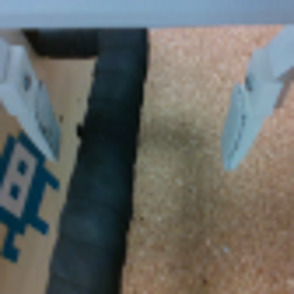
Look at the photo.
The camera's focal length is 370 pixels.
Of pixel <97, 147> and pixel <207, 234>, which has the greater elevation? Pixel <97, 147>.
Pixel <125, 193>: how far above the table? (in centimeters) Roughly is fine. 15 centimeters.
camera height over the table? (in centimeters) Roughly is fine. 29 centimeters.
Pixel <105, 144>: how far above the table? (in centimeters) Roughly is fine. 15 centimeters.
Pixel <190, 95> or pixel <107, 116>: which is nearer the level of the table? Pixel <190, 95>.
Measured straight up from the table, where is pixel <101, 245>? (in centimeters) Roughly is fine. 15 centimeters.
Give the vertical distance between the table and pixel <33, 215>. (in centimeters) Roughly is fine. 9 centimeters.
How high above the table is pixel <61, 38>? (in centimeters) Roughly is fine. 15 centimeters.
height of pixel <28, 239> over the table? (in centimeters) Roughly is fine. 9 centimeters.
